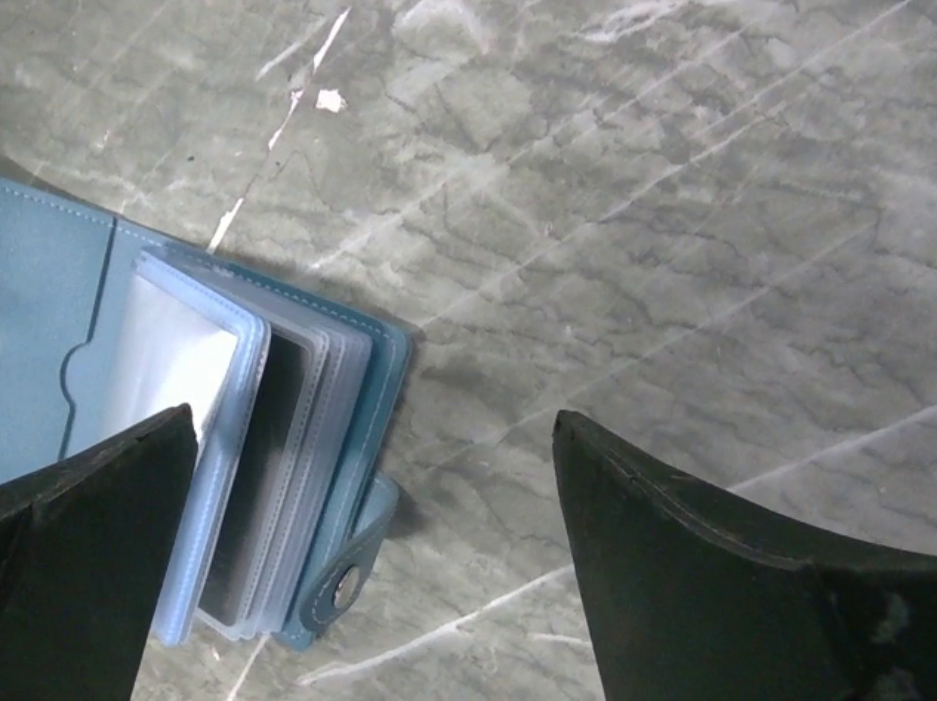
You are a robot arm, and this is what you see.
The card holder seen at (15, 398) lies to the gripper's left.
